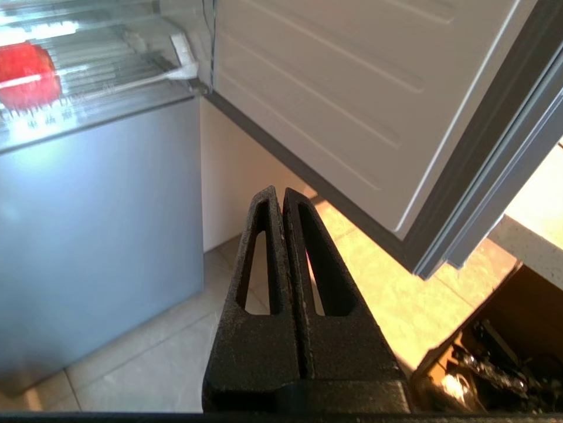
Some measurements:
Not the pixel distance, the real one: how far is the spot at pixel (464,169) from the red fruit near (21,70)?

roughly 477 mm

How far from the camera would you say the red fruit near (21,70) is?

roughly 410 mm

Is the distance from the camera to the spot at pixel (557,49) greater than the distance to the spot at pixel (38,59)?

no

Compare the spot at pixel (437,89) with the spot at pixel (491,265): which one is closer to the camera?

the spot at pixel (437,89)

Of the spot at pixel (475,288) and the spot at pixel (464,169), which sits deeper in the scene?

the spot at pixel (475,288)

What's the range from the camera to the spot at pixel (471,110)?

roughly 319 mm

distance from the spot at pixel (491,265) to the spot at pixel (471,110)?

roughly 1436 mm

What distance is there between the spot at pixel (557,49) and the spot at pixel (475,288)?

roughly 1367 mm

